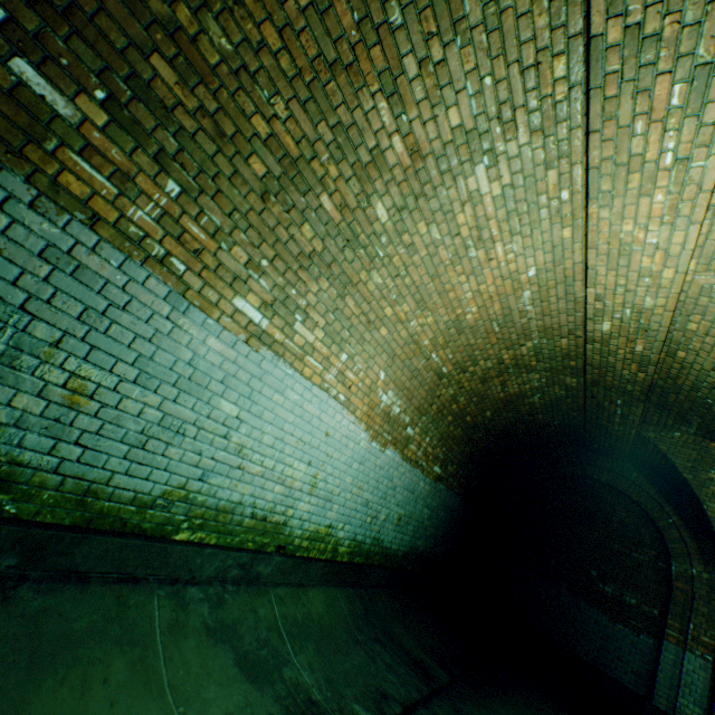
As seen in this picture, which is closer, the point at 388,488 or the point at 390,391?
the point at 390,391

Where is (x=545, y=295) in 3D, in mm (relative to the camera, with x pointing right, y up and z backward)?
(2365, 779, -4492)

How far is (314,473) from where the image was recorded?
12.9ft

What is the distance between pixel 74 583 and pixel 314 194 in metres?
3.07

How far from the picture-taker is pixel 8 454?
76.1 inches

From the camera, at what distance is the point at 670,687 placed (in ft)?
21.4

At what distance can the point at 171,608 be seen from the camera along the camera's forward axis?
8.21 ft

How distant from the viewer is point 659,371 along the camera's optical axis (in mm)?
4961

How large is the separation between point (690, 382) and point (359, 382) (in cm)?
442

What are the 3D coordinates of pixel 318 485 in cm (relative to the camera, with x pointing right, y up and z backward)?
(-44, -145, -404)

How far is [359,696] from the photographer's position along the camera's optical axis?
309 cm

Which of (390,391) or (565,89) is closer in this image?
(565,89)

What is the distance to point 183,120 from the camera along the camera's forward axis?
2.18 meters

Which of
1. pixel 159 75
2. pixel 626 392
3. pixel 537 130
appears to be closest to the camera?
pixel 159 75

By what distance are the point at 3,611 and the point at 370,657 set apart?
11.1 ft

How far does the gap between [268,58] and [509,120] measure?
1.86m

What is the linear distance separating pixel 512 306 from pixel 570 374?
2.29m

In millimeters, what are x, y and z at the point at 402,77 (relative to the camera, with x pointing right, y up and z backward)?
(325, 2012, -2570)

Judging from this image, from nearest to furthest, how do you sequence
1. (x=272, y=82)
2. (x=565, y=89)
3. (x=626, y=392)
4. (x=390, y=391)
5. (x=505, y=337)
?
(x=272, y=82) < (x=565, y=89) < (x=390, y=391) < (x=505, y=337) < (x=626, y=392)

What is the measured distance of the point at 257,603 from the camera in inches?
125

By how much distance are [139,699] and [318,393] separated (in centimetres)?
244

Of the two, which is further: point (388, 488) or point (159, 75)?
point (388, 488)

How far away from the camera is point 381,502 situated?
5.25 m
